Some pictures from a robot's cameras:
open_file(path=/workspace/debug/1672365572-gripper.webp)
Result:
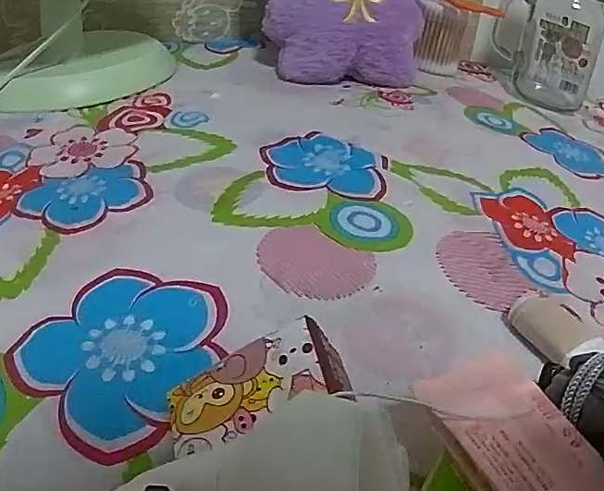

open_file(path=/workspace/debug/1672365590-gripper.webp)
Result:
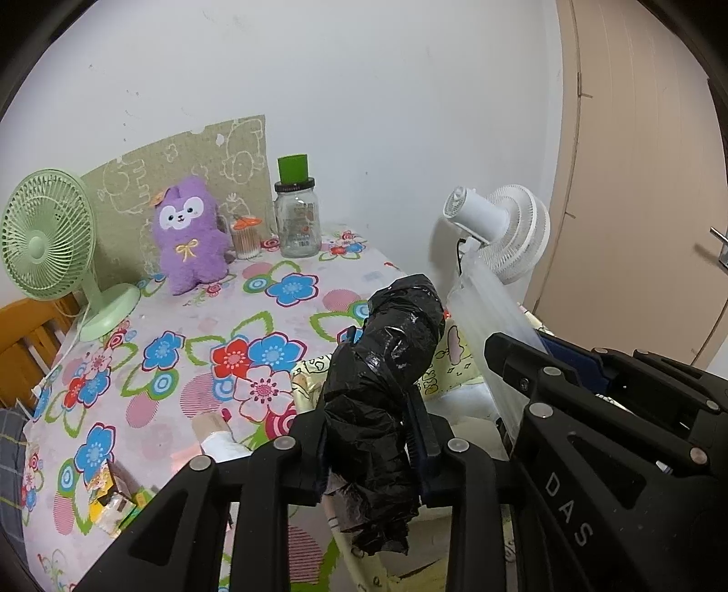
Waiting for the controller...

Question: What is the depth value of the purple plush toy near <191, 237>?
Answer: 39.9 centimetres

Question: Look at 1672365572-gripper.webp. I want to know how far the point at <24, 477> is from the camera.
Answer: 15.0 centimetres

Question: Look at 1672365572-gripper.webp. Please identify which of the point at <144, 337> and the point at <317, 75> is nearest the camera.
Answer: the point at <144, 337>

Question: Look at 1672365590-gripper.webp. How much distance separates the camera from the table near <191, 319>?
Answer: 36.3 centimetres

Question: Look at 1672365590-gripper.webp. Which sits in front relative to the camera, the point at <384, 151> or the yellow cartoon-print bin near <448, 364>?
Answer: the yellow cartoon-print bin near <448, 364>

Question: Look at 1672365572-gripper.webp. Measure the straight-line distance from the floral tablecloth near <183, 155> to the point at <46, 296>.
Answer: 13.8 centimetres

